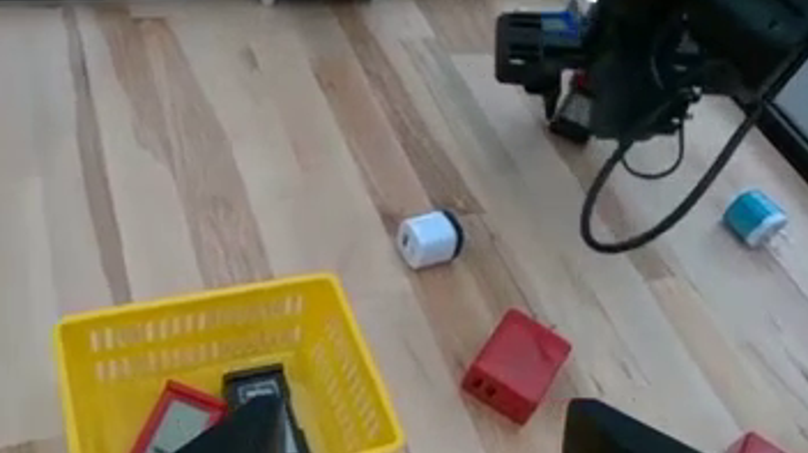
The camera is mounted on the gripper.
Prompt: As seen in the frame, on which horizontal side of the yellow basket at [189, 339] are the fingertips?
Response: Right.

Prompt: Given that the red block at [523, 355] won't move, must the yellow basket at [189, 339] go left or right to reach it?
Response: Right.

